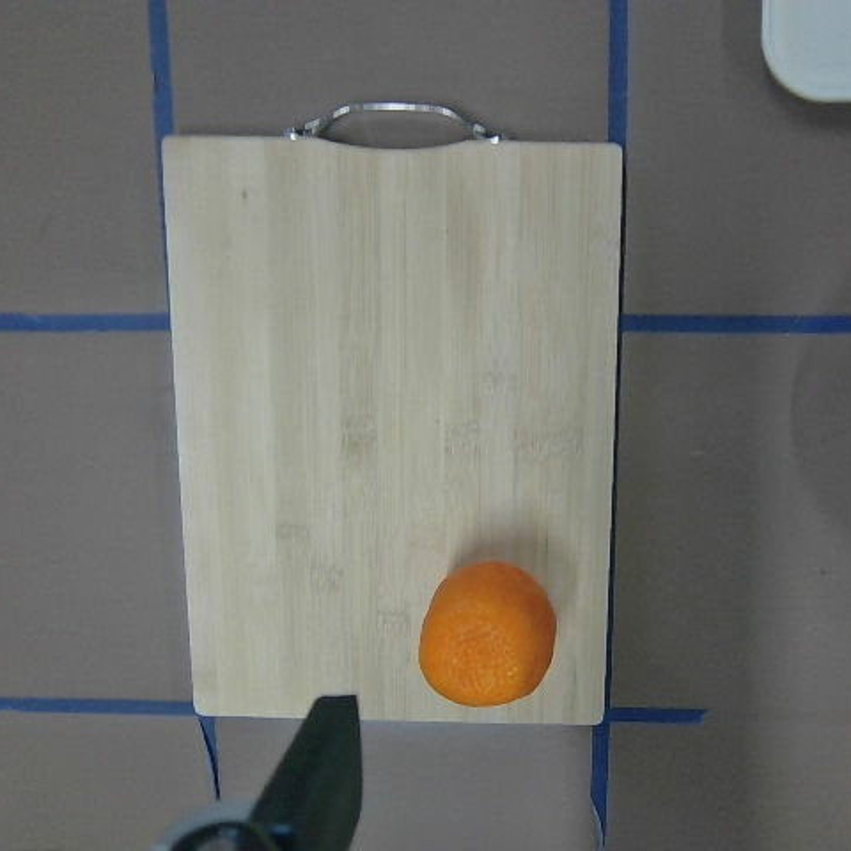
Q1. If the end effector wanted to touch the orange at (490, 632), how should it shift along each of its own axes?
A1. 3.7 centimeters to the left, 7.2 centimeters down and 24.8 centimeters forward

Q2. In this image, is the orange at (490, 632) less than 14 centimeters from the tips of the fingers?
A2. no

